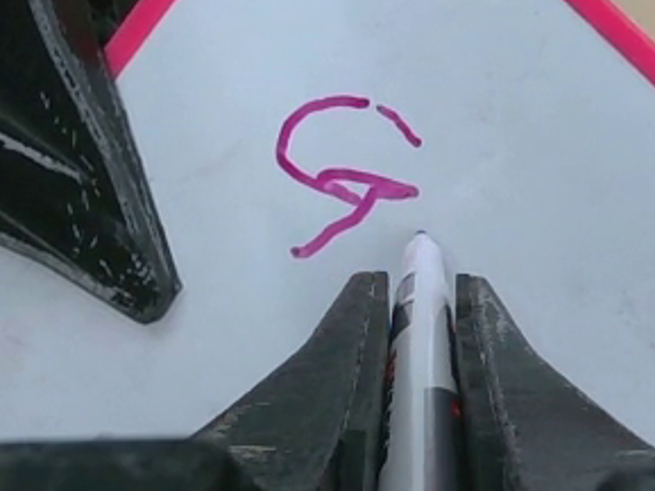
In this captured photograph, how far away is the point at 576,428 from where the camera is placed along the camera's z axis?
0.283 feet

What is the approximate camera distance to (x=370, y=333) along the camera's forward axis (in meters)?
0.113

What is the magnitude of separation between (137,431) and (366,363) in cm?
13.9

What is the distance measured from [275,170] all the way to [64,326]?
68 millimetres

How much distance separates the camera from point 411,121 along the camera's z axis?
192mm

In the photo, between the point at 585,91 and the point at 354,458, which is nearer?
the point at 354,458

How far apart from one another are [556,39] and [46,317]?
14.0 cm

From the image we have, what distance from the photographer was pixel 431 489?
0.304 feet

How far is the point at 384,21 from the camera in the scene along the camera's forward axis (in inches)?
7.41

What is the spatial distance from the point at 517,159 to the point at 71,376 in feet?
0.404

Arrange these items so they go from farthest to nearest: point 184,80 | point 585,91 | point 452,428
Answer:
1. point 184,80
2. point 585,91
3. point 452,428

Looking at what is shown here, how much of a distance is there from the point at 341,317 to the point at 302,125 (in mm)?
89

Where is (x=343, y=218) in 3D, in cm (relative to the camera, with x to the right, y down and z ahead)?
(0.4, -0.6, 20.2)

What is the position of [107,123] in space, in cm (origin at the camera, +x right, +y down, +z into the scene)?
(-4.8, -2.7, 20.2)

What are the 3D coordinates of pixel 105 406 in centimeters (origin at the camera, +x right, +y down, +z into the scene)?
(-5.4, 3.9, 23.0)

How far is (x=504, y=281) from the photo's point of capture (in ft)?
0.634

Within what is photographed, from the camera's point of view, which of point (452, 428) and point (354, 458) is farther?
point (452, 428)

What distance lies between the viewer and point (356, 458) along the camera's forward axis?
0.080 m

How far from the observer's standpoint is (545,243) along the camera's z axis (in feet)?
0.619

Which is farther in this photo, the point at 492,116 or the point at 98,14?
the point at 98,14

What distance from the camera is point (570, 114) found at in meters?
0.182

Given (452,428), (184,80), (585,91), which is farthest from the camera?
(184,80)

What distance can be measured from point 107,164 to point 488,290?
10.4 cm
